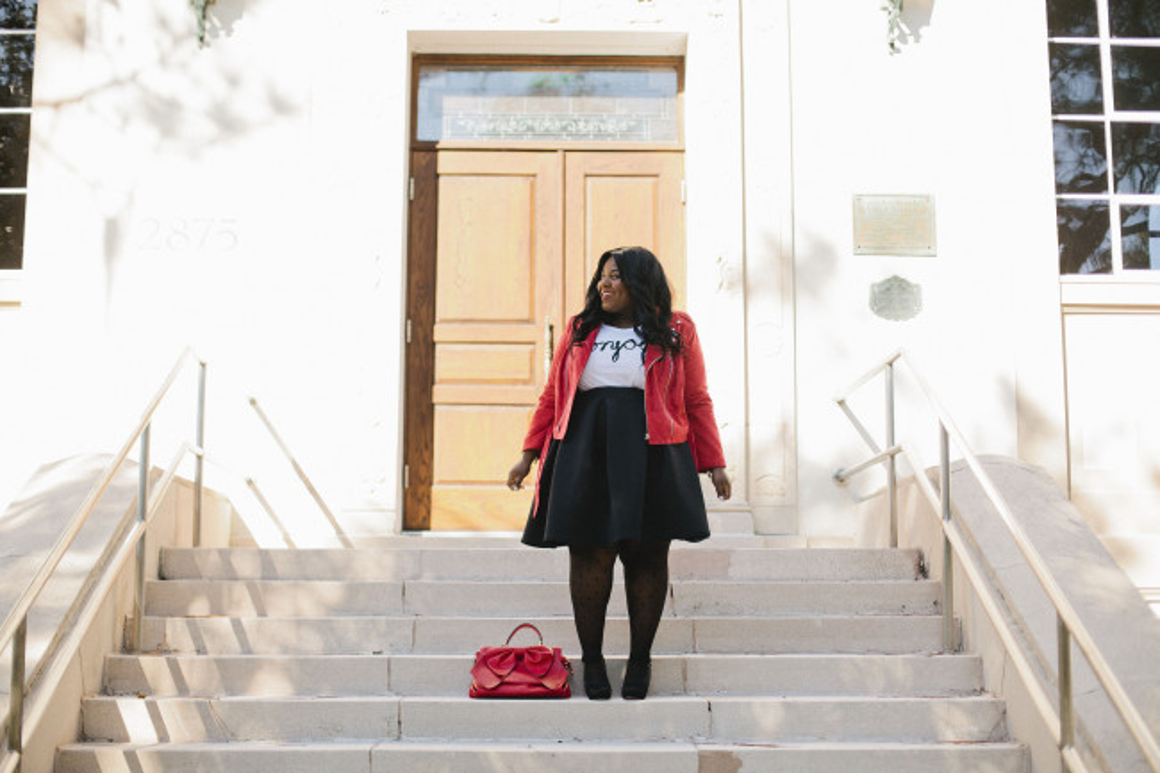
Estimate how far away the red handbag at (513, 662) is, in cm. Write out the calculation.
Edge pixels: (470, 671), (572, 671)
Real span ≈ 34.3 cm
Apparent span = 572 - 470 = 102 px
Focal length ≈ 1240 px
Depth = focal length × real span / apparent span = 1240 × 34.3 / 102 = 417.0 cm
